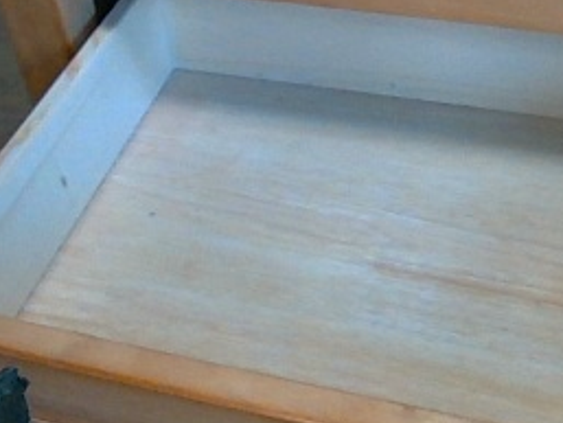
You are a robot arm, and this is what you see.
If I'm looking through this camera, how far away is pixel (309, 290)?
42.8 cm
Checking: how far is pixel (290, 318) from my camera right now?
41.6 cm
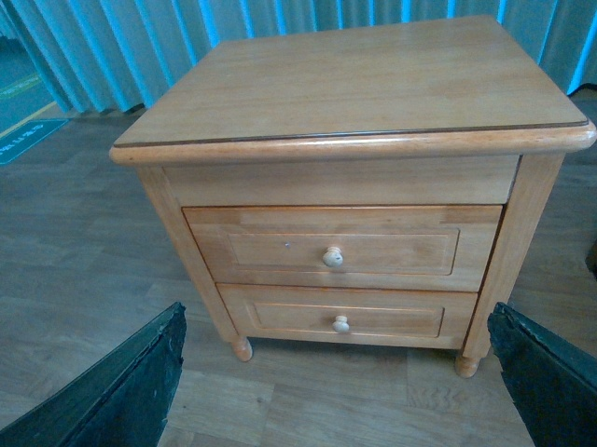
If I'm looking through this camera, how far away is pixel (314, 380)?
68.8 cm
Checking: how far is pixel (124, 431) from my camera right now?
7.4 cm
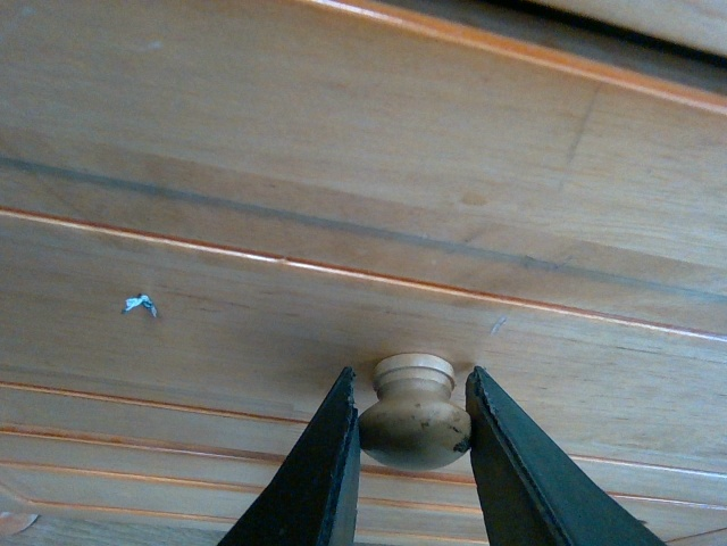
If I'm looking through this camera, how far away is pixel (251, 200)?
6.4 cm
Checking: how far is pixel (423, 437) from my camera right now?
8.4 cm
